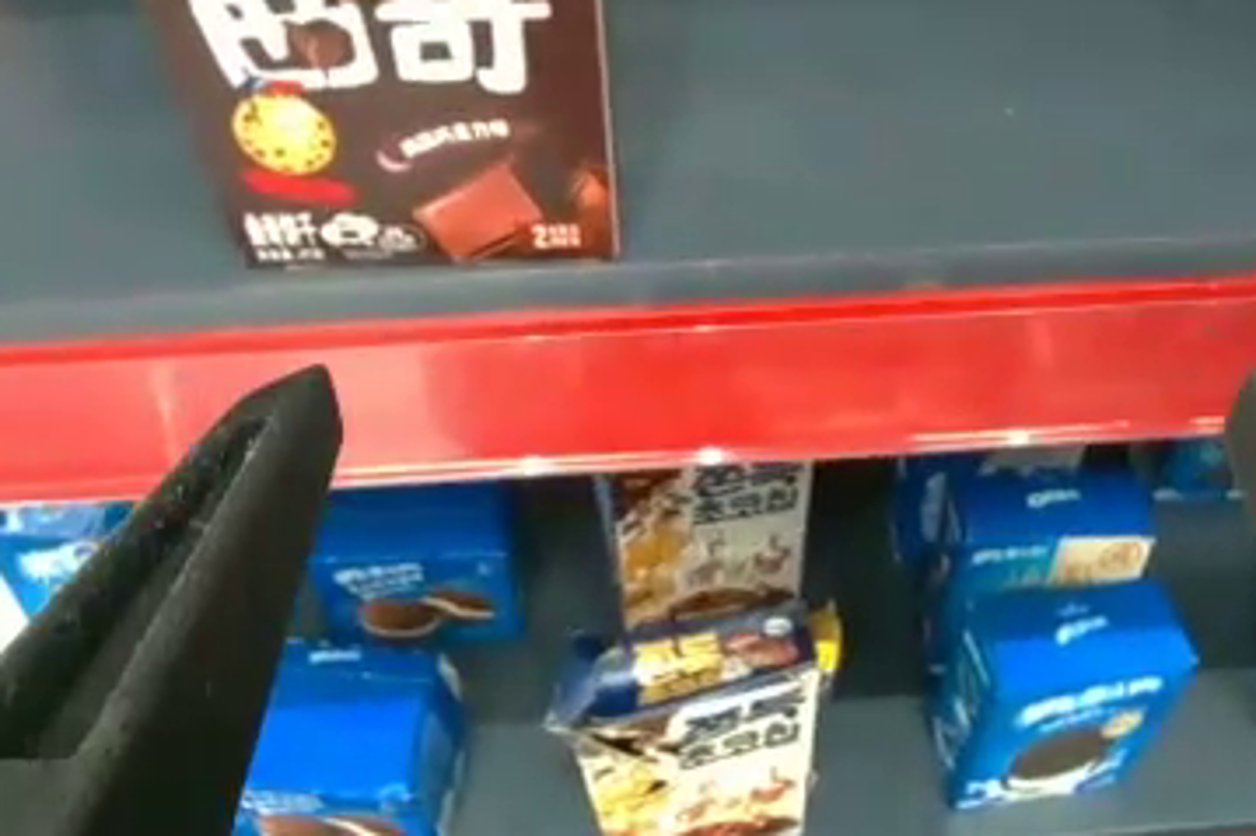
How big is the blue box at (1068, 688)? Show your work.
Real size ≈ 11.9 cm
Endpoints: (937, 706), (1190, 672)
Apparent size = √((1190 - 937)² + (706 - 672)²) = 255 px
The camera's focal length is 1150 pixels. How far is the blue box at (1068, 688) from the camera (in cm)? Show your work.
Distance = focal length × real size / apparent size = 1150 × 11.9 / 255 = 53.7 cm
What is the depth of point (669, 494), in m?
0.58
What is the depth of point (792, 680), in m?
0.49
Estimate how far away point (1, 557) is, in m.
0.61
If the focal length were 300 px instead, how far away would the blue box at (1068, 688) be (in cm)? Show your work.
Distance = focal length × real size / apparent size = 300 × 11.9 / 255 = 14.0 cm
